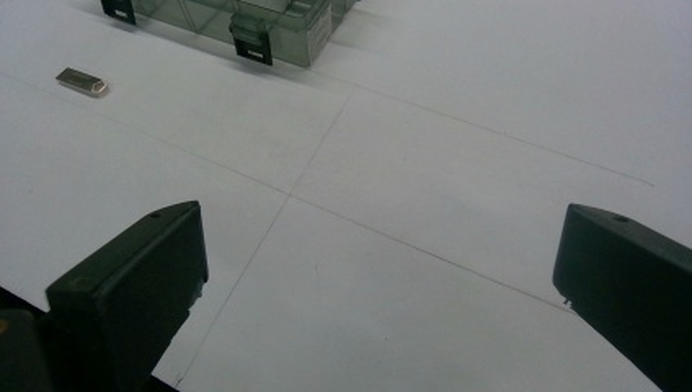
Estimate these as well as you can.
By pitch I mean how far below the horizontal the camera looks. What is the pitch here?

about 63 deg

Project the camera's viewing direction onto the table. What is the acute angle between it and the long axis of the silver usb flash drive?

about 66 deg

